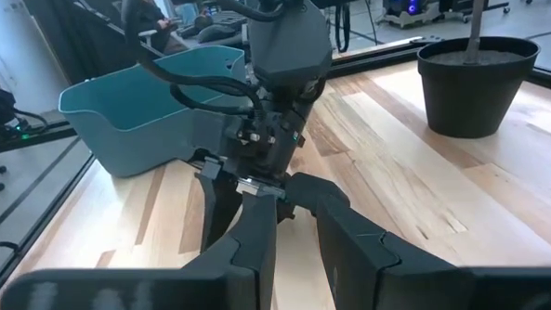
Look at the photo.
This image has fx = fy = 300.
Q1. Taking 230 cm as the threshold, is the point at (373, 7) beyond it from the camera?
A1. Yes.

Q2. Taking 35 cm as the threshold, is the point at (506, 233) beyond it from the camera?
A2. No.

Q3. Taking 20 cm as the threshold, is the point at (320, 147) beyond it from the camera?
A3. Yes.

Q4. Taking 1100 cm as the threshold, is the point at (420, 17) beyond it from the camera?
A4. No.

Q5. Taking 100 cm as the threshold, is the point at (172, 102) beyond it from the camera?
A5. No.

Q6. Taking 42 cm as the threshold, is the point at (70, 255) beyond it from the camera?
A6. No.

